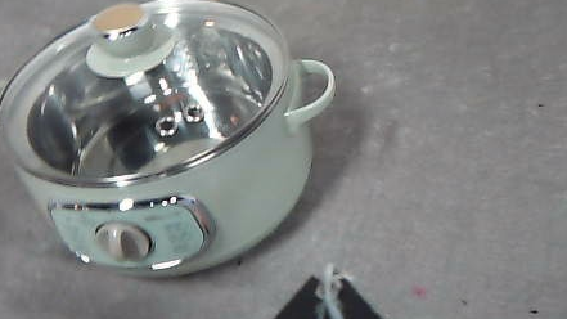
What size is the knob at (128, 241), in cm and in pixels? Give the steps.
Actual size ≈ 3.9 cm
Edges: (97, 241), (151, 241)
Size in pixels = 151 − 97 = 54 px
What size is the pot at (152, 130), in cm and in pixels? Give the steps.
Actual size ≈ 22.3 cm
Edges: (47, 217), (287, 49)
Size in pixels = √((287 − 47)² + (217 − 49)²) = 293 px
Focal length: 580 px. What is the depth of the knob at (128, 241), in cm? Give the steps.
Depth = focal length × actual size ÷ size in pixels = 580 × 3.9 ÷ 54 = 41.9 cm
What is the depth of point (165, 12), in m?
0.52
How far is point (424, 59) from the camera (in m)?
0.67
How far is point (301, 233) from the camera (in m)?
0.52
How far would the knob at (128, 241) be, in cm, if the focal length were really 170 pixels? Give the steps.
Depth = focal length × actual size ÷ size in pixels = 170 × 3.9 ÷ 54 = 12.3 cm
